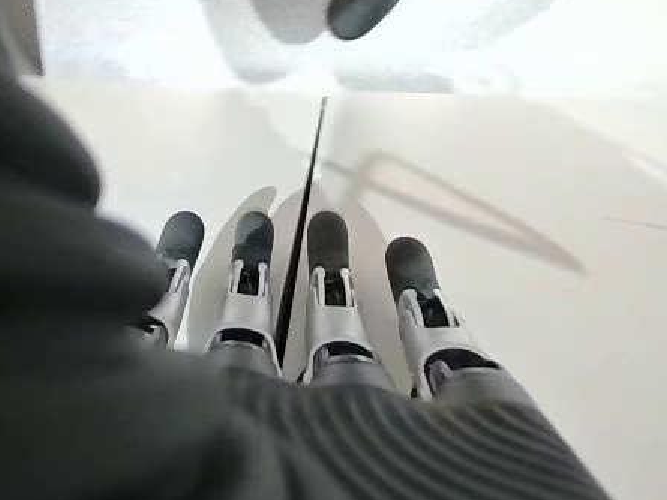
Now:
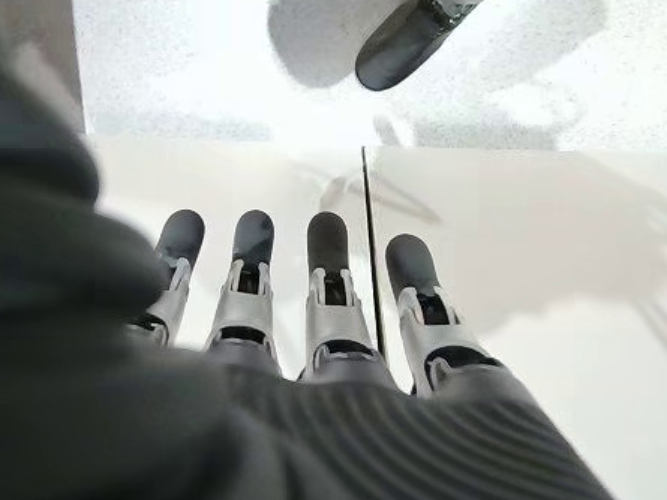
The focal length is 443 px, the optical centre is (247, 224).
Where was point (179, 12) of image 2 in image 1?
out of view
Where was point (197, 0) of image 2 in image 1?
out of view
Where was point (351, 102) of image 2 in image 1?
[320, 49]
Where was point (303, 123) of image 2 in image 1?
[271, 72]
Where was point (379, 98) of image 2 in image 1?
[349, 46]
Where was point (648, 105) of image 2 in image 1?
[609, 55]
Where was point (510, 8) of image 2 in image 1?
out of view
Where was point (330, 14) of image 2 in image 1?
out of view
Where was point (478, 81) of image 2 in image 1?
[446, 30]
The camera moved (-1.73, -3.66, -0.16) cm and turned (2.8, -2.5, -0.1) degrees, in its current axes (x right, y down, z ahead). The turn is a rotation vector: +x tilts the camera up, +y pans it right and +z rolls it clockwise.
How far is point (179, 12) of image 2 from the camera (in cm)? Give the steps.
Same point in image 1: out of view, so can't triangulate
Depth by eye ≈ 57.1 cm
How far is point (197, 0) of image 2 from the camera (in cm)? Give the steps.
Same point in image 1: out of view, so can't triangulate
Depth by eye ≈ 56.2 cm
